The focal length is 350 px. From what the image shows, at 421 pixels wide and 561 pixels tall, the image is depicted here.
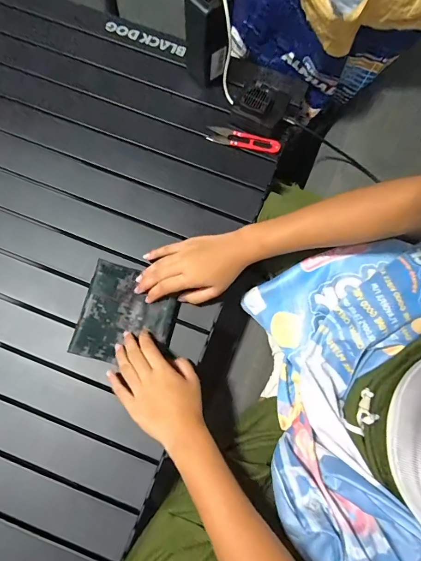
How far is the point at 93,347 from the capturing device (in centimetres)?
46.0

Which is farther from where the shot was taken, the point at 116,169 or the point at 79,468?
the point at 116,169

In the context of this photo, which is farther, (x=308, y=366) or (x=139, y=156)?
(x=139, y=156)

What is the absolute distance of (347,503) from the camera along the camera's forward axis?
0.396 meters

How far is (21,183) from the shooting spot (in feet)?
1.760

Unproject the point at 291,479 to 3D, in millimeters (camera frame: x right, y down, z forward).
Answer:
(91, 226, 400)

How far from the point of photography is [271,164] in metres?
0.576

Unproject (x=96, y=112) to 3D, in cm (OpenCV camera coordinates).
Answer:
(-18.6, -27.5, 57.8)

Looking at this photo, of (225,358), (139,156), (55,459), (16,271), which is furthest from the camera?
(225,358)

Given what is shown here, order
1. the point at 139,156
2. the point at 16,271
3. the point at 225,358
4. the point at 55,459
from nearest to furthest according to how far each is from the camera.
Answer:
1. the point at 55,459
2. the point at 16,271
3. the point at 139,156
4. the point at 225,358

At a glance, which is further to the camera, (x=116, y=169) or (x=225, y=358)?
(x=225, y=358)

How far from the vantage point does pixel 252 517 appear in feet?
1.129

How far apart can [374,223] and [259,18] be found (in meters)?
0.414

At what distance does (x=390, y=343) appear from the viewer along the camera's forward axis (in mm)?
444

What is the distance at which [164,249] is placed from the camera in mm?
490

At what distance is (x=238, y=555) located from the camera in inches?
12.44

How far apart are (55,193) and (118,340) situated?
249 millimetres

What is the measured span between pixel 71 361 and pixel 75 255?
150 millimetres

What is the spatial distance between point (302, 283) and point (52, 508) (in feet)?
1.394

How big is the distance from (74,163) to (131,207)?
0.116 m

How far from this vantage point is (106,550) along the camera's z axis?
0.420 metres

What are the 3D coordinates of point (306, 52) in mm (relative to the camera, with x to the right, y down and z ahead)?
(155, -368, 570)

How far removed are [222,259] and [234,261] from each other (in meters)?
0.016
